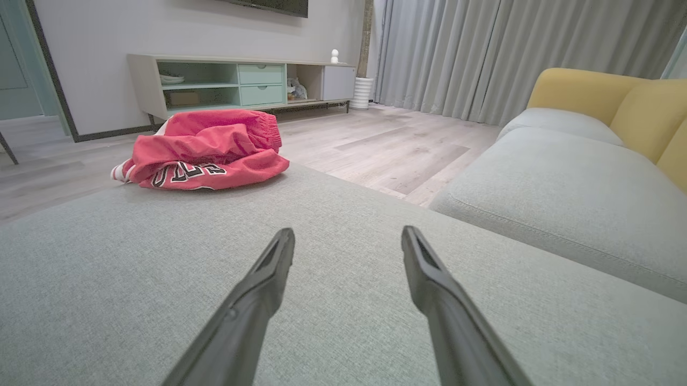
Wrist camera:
Q: what depth is the spot at (x=491, y=80) at
1. 4.54 m
2. 3.00 m
A: 2
Q: what depth is the garment at (x=206, y=147) at
1. 0.76 m
2. 0.37 m
A: 2
Q: what depth is the spot at (x=144, y=44) at
1. 1.68 m
2. 0.80 m
3. 0.38 m
4. 0.18 m
A: 1
Q: what depth is the spot at (x=221, y=88) at
1. 2.03 m
2. 1.10 m
A: 1
Q: what depth is the spot at (x=297, y=127) at
1. 2.29 m
2. 0.71 m
3. 4.12 m
4. 1.28 m
A: 1
Q: what depth is the spot at (x=208, y=55) at
1. 2.00 m
2. 1.06 m
A: 1
Q: Is the spot at (x=171, y=140) set back farther from the camera than the spot at (x=453, y=249)?
1. No
2. Yes
A: 2
